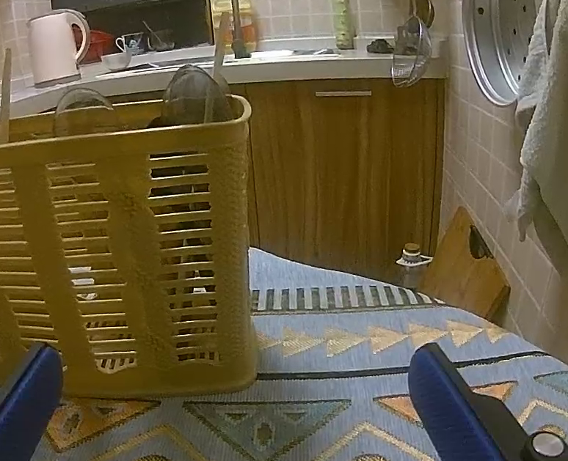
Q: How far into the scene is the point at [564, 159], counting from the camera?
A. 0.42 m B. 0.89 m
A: A
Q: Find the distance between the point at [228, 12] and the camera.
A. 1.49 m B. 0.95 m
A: A
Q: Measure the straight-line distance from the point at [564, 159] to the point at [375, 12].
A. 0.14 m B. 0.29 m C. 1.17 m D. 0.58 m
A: C
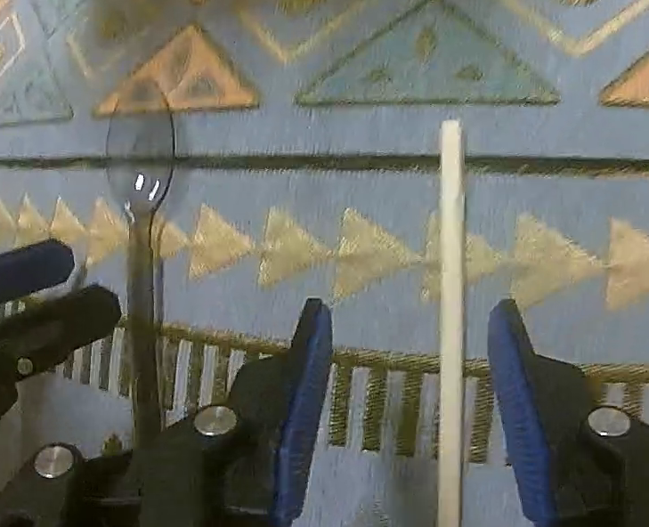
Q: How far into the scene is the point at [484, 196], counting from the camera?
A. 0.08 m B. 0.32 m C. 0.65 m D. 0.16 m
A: D
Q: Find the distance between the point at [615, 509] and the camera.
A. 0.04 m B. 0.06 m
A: B
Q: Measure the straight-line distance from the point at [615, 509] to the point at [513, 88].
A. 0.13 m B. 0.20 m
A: A
